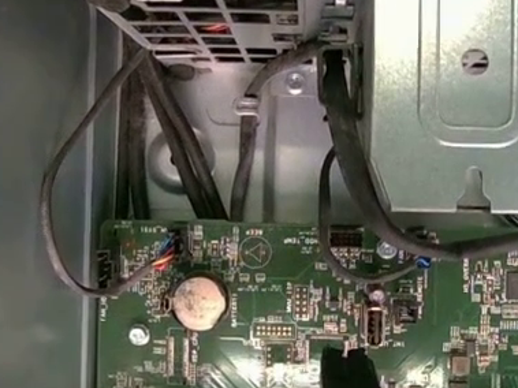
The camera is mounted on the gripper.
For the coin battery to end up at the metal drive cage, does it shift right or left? right
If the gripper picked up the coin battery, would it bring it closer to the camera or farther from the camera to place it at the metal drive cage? closer
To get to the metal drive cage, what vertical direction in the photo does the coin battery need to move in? up
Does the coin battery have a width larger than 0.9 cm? Yes.
